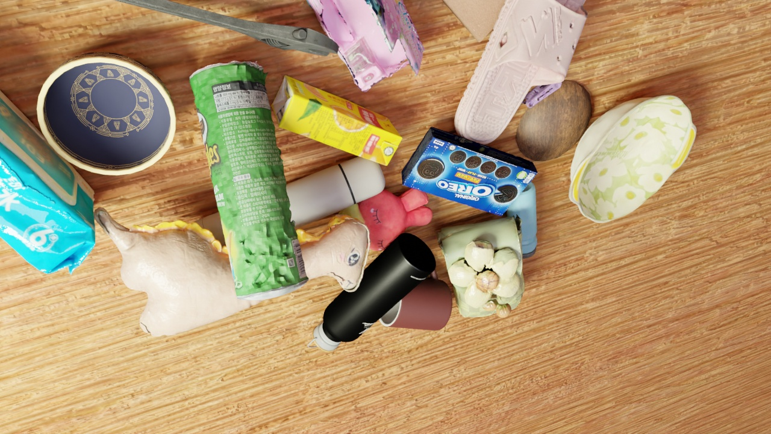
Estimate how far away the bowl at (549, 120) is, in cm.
72.2
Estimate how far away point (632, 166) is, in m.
0.718
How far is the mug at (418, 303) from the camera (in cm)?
77.8
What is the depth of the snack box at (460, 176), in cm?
68.9
